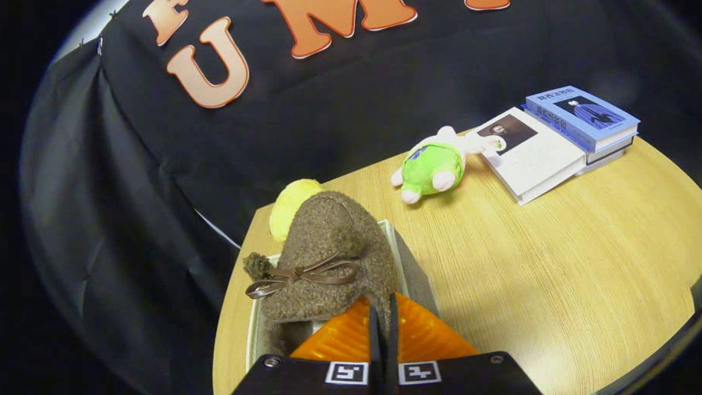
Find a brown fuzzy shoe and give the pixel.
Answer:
(327, 250)

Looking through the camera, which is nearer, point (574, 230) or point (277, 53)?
point (574, 230)

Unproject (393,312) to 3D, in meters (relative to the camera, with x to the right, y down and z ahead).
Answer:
(0.020, 0.067, 0.114)

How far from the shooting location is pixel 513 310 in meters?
0.255

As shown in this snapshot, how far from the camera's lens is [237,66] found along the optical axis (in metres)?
0.607

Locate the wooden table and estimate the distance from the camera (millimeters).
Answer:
(577, 273), 233 millimeters

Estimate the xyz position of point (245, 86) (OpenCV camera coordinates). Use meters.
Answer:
(-0.334, -0.380, 0.654)

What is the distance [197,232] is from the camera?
0.885m

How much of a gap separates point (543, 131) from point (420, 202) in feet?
1.086

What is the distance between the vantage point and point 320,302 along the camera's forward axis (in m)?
0.127

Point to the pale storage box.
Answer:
(393, 244)

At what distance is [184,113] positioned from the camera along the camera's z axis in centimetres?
70.9

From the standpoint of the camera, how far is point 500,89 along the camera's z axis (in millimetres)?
602

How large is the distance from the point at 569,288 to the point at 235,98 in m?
0.948

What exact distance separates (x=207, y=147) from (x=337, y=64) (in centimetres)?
56.8

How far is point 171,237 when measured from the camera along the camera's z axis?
76.7cm

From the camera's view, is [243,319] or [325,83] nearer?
[243,319]

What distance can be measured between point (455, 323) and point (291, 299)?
0.266m

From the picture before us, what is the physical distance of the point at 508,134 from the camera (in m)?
0.472
